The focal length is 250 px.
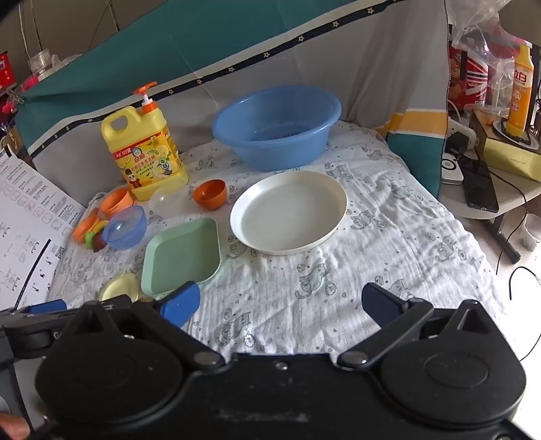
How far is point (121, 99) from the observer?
1.810 ft

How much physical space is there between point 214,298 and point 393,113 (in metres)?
0.58

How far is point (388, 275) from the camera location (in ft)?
0.96

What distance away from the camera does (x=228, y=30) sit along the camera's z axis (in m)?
0.43

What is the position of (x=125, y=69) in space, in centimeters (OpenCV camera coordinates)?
(-40.4, -40.6, 47.4)

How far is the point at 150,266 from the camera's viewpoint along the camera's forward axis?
1.278ft

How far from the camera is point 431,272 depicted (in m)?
0.28

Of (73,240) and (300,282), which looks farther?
(73,240)

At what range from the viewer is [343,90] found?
560 millimetres

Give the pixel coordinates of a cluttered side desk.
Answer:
(509, 194)

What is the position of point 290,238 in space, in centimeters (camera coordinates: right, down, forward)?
(1.6, 2.0, 37.5)

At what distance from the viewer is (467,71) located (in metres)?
0.49

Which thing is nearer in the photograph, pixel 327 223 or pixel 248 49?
pixel 327 223

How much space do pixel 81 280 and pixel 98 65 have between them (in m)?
0.56

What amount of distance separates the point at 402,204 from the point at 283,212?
198 mm

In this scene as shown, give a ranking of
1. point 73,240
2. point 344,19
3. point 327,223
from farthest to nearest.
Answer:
point 73,240, point 344,19, point 327,223

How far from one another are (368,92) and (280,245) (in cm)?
46.9

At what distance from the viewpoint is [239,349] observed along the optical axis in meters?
0.27
